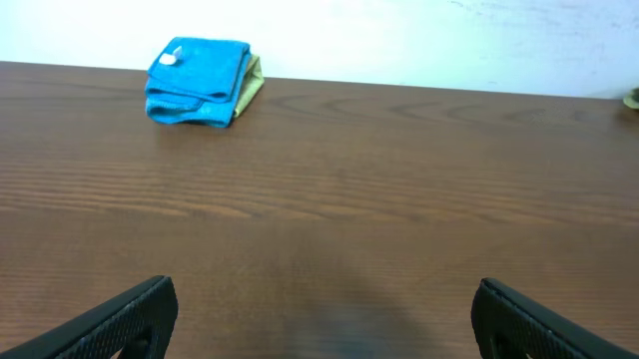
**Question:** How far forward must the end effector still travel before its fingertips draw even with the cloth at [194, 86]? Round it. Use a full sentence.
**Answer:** The approach depth from the fingertips to the cloth at [194, 86] is about 37 cm.

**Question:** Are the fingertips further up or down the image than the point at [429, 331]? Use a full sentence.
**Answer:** The fingertips are further up in the image.

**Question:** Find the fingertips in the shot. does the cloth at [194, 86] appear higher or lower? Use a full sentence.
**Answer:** In the shot, the cloth at [194, 86] appears higher than the fingertips.

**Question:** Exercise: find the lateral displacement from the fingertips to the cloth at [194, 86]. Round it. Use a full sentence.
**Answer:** Taken left-right from the claw, the cloth at [194, 86] is located 17 cm left.

